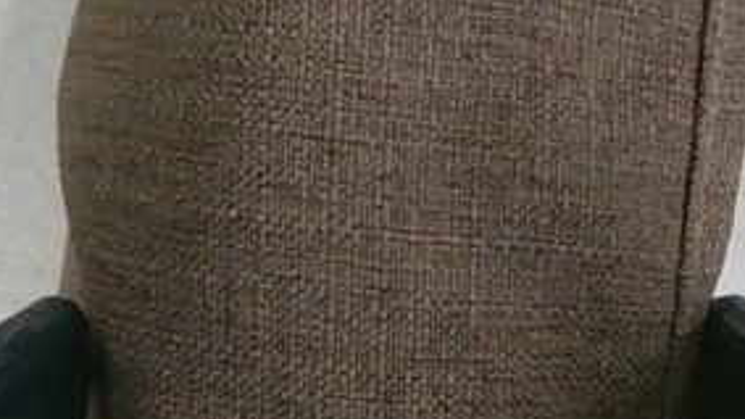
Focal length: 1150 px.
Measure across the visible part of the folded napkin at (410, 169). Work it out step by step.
True span ~ 8.0 cm
Endpoints: (61, 144), (736, 193)
Span in pixels = sqrt((736 - 61)**2 + (193 - 144)**2) = 677 px
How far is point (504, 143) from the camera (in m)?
0.123
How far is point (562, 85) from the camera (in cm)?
12.5
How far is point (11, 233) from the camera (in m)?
0.184
